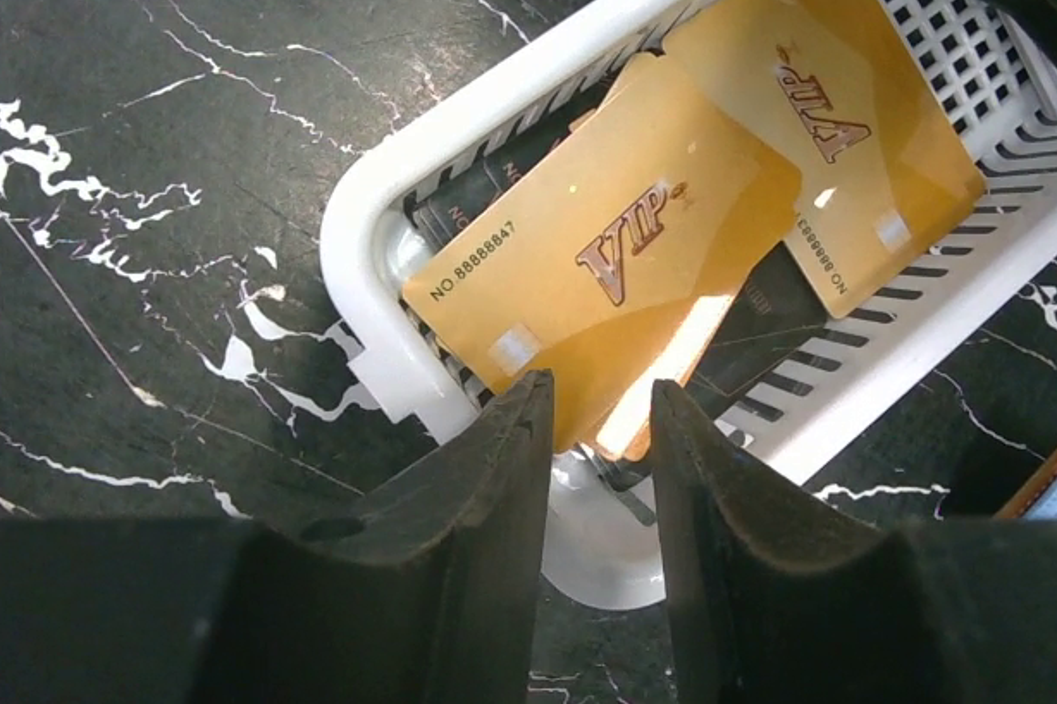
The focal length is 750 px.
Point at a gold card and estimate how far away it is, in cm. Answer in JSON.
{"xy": [582, 284], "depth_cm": 17.5}
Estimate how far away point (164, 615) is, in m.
0.031
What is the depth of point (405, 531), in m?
0.073
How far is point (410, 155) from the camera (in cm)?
13.7
